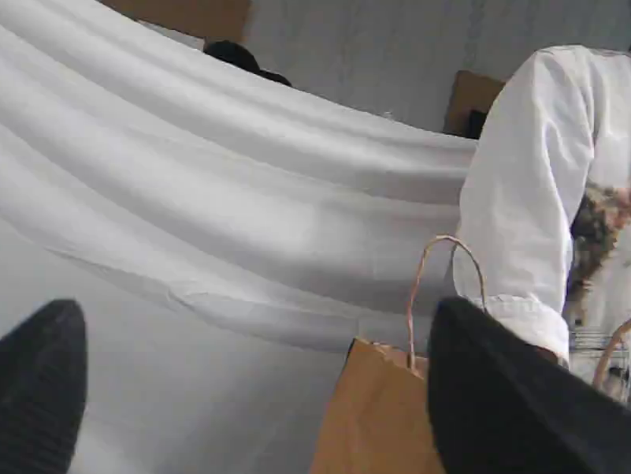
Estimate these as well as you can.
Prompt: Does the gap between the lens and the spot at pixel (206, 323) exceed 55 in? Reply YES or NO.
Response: NO

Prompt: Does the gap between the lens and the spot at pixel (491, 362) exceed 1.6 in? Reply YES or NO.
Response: YES

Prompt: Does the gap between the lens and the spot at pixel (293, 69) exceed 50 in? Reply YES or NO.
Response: YES

